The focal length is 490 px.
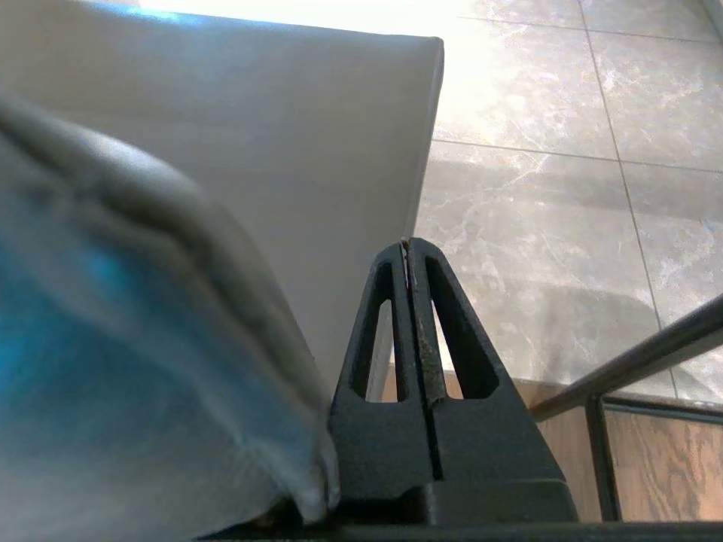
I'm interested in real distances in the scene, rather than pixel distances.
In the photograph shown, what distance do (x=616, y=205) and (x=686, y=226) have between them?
0.507 ft

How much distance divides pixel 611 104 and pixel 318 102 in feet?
4.165

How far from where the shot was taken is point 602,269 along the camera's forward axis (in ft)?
3.279

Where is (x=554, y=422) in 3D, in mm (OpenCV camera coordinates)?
(331, 260, 824)

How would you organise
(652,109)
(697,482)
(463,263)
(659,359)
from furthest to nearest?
(652,109) > (463,263) > (697,482) > (659,359)

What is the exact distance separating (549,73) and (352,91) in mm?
1284

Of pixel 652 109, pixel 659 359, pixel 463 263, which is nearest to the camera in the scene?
pixel 659 359

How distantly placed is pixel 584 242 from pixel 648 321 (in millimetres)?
207

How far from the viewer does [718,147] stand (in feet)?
3.985

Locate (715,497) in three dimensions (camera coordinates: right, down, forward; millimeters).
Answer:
(563, 361, 756)

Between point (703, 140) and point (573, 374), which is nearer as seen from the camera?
point (573, 374)

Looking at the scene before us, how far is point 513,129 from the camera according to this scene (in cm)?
124.7

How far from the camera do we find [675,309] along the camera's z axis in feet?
3.108

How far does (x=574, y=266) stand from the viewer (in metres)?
1.004

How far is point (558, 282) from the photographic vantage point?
0.982m

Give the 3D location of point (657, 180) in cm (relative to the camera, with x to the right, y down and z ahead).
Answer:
(71.3, -21.8, 115.1)

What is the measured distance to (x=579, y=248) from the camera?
1.033 meters

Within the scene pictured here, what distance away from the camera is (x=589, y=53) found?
1.451 meters

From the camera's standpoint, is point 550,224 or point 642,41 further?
point 642,41

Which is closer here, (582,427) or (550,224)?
(582,427)

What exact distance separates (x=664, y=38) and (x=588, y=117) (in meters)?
0.515

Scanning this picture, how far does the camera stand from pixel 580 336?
0.914 metres

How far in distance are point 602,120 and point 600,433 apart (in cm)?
92.7
